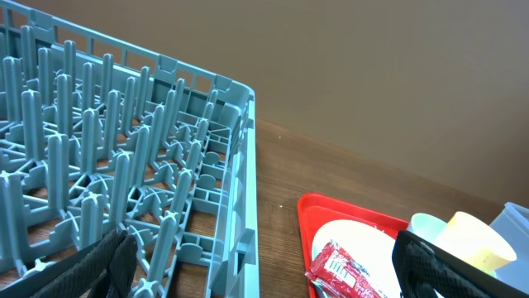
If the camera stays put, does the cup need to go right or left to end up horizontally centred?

left

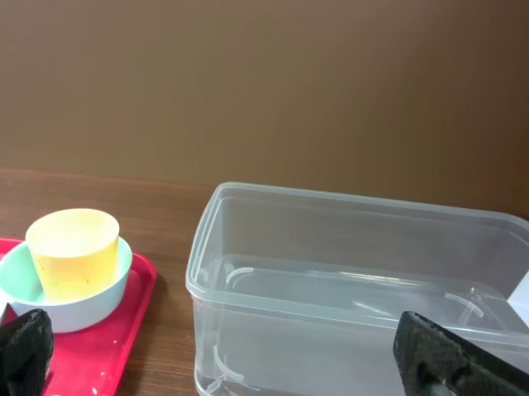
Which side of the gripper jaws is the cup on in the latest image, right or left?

left

